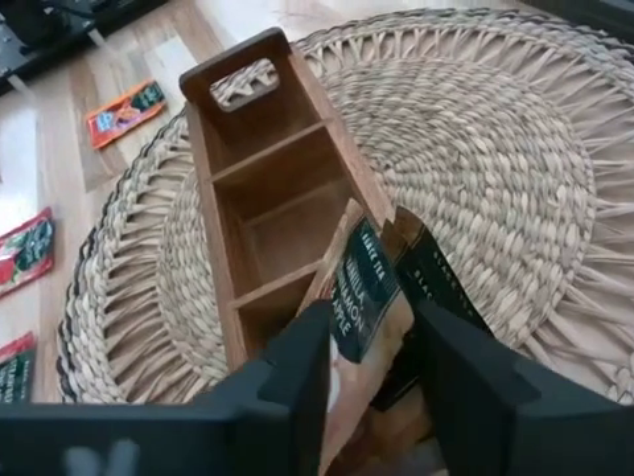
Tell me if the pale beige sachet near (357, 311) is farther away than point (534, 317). No
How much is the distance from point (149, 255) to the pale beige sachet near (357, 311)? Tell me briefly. My estimate is 0.207 meters.
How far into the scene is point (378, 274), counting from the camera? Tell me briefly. Somewhere near 0.106 meters.
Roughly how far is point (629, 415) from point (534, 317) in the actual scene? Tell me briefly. Just about 0.153 meters.
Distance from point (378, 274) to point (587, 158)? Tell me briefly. ~0.169 meters
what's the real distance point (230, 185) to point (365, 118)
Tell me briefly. 0.114 meters
